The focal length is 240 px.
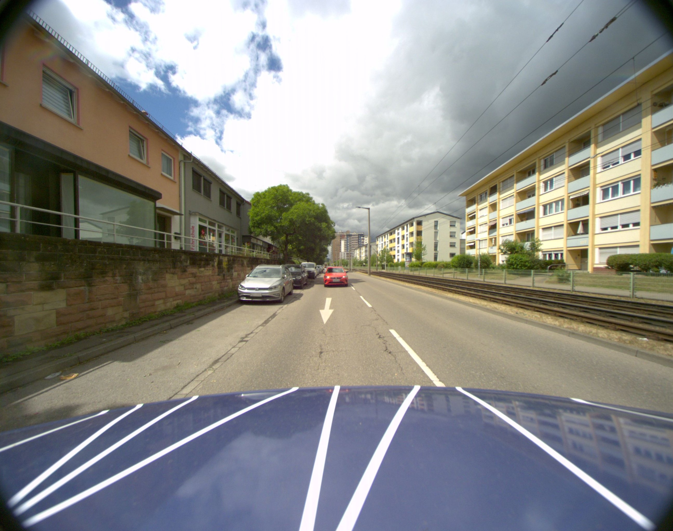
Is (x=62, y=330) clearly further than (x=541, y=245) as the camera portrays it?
No

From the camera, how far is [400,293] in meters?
12.6

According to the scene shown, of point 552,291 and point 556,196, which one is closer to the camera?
point 552,291

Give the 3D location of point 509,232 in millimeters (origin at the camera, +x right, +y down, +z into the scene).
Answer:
(23641, -4979, 32655)

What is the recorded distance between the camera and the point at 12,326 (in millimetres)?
3489

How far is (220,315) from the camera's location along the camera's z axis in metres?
7.79

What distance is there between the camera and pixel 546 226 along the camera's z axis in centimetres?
2627

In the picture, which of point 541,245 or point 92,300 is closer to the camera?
point 92,300

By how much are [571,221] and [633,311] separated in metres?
20.9

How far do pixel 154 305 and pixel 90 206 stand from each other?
4.92 m

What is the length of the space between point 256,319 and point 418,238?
58.5m

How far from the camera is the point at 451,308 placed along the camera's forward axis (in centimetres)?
816

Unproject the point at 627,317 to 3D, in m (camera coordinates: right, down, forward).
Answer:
(8.24, 1.41, 6.71)

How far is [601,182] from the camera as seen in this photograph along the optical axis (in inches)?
797

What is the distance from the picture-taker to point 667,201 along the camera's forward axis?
51.8 feet

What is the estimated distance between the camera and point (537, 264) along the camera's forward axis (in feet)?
77.1

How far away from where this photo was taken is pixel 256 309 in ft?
29.1

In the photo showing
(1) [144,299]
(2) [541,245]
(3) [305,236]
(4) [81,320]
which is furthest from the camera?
(2) [541,245]

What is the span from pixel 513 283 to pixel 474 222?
27.3m

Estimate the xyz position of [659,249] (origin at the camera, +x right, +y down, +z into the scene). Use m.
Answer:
(22.79, -1.33, 16.75)

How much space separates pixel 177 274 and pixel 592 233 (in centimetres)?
3068

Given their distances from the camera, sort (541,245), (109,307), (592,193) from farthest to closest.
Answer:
(541,245), (592,193), (109,307)

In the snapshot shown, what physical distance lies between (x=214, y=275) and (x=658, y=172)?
2930cm
